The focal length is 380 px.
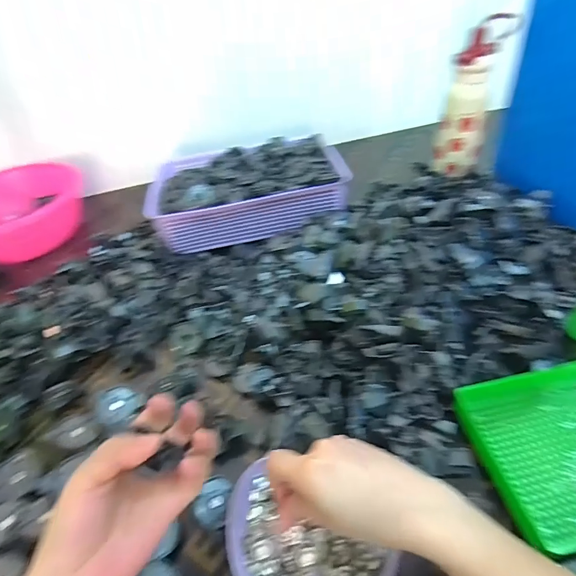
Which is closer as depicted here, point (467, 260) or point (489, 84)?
point (467, 260)

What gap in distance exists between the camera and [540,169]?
602 mm

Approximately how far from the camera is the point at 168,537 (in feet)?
1.136

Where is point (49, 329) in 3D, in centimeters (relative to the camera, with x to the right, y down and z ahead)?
(-32.1, 5.5, 51.3)

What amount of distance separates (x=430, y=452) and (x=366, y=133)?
663 millimetres

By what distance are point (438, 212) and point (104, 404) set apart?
0.490 m

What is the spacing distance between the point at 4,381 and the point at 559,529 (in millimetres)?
615

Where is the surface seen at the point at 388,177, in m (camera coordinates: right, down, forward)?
(0.213, -0.234, 0.806)

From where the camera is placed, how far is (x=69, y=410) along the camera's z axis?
47.4cm

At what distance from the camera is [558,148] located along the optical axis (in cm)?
56.7

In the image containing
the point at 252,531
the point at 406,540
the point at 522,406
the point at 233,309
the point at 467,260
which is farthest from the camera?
the point at 233,309

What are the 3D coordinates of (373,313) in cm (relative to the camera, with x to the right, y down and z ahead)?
(10.4, 3.1, 46.4)

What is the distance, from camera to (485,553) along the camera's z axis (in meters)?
0.266

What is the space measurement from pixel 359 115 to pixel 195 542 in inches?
30.81

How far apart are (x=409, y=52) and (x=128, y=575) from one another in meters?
0.867

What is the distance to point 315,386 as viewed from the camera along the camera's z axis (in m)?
0.463

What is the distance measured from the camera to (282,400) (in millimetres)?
424

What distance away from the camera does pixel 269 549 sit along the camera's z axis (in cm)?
34.1

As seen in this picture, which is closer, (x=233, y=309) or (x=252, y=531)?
(x=252, y=531)

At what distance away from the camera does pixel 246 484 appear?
367mm

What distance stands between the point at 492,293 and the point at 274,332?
264 millimetres

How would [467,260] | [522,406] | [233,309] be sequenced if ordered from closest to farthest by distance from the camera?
1. [522,406]
2. [467,260]
3. [233,309]

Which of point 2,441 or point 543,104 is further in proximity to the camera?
point 543,104
